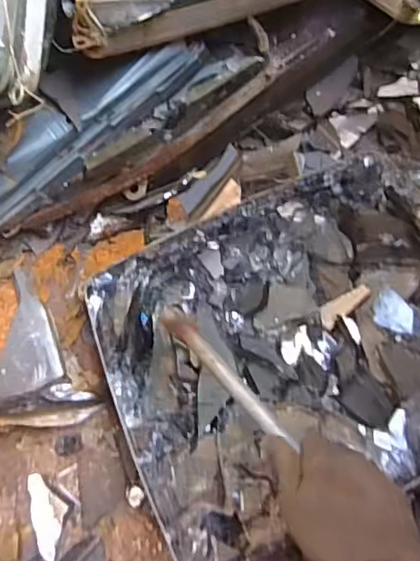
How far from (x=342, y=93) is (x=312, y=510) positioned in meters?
0.603

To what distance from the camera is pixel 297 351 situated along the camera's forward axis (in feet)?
2.336

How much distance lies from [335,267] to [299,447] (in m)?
0.282

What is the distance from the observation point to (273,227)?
2.582 feet

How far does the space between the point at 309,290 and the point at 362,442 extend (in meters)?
0.206

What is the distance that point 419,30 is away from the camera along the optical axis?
2.867 feet

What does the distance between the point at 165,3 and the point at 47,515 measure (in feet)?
1.947

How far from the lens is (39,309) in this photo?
74.7cm

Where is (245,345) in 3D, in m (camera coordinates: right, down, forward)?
(0.041, 0.071, 0.725)

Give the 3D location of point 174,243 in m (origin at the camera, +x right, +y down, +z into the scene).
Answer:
(-0.048, -0.054, 0.719)

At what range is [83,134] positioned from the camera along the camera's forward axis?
27.19 inches

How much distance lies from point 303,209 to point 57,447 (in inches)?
17.21

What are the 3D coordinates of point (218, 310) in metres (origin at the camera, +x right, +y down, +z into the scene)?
(0.008, 0.031, 0.748)

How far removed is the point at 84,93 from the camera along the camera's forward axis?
682 millimetres

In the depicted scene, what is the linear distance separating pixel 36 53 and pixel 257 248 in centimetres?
39.4

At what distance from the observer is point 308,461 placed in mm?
527

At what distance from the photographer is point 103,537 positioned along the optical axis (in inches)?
26.49

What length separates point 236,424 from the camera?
64.4cm
